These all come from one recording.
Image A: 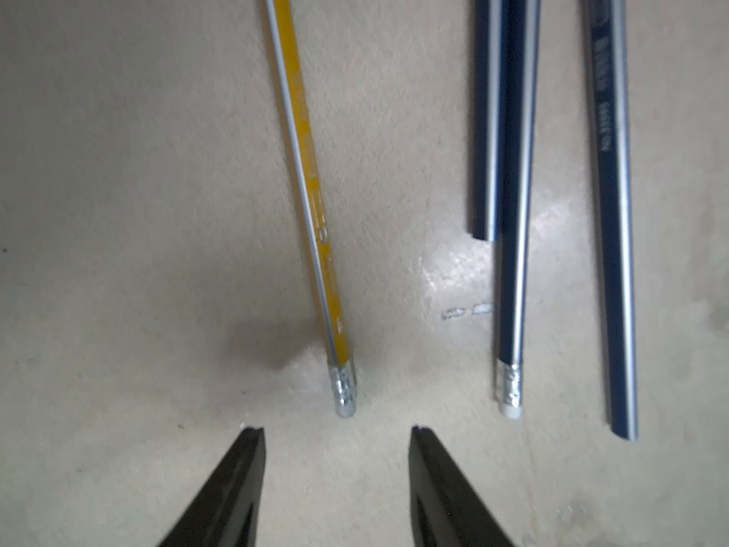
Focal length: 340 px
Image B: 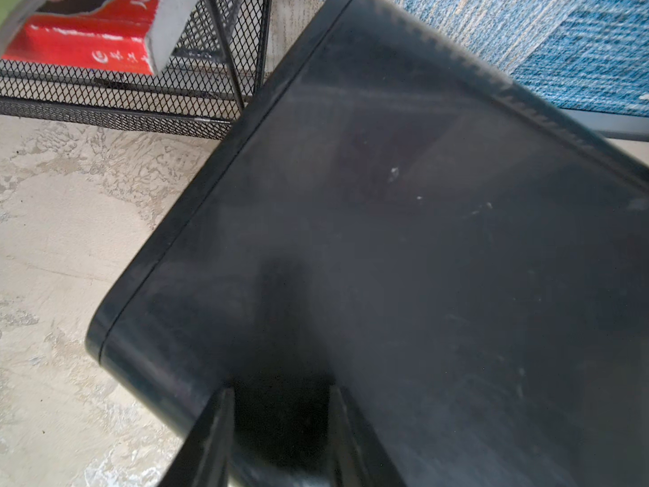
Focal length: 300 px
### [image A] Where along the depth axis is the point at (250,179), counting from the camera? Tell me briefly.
The point at (250,179) sits about 3.6in away.

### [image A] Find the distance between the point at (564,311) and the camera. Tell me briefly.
4.2in or so.

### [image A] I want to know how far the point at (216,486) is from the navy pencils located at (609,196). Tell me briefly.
It comes to 4.6in.

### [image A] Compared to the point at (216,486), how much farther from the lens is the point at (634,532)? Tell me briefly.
I'd say 2.6in.

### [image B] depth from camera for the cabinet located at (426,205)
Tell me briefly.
Somewhere near 4.5in.

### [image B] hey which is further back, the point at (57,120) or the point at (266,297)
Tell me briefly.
That's the point at (57,120).

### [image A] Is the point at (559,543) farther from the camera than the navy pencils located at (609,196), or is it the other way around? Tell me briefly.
The point at (559,543).

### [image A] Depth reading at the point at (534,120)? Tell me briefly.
It's roughly 3.5in from the lens.

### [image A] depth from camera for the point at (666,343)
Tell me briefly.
Estimated at 4.4in.

